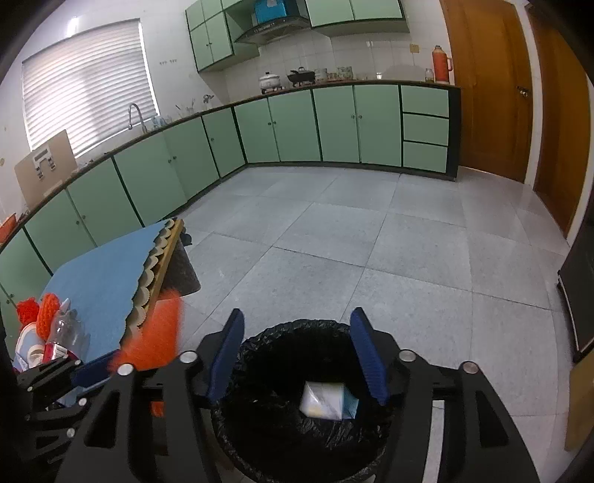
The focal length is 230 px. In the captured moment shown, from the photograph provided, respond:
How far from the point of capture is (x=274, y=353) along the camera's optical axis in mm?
439

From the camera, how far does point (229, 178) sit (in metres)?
2.254

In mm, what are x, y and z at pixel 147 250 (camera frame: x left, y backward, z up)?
(273, -351, 5)

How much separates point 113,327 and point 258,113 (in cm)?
224.9

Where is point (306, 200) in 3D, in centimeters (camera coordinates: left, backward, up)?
(-6.4, -151.8, 35.9)

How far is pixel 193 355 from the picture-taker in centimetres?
7.6

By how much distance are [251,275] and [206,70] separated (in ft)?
8.764

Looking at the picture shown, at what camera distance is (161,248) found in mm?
371

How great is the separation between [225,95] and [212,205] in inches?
72.13

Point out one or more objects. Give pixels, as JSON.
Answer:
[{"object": "black-bagged trash bin", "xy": [304, 401]}, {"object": "milk carton", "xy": [327, 401]}]

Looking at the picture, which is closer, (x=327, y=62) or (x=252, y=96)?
(x=327, y=62)

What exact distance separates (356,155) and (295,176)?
561 mm

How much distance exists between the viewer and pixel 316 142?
186.7 centimetres

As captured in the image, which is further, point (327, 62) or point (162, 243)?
point (327, 62)

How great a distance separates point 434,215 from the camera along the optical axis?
1.151 m

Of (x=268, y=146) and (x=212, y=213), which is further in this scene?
(x=268, y=146)

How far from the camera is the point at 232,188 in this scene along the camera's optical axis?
6.456 ft

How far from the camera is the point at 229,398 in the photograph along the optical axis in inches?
13.63
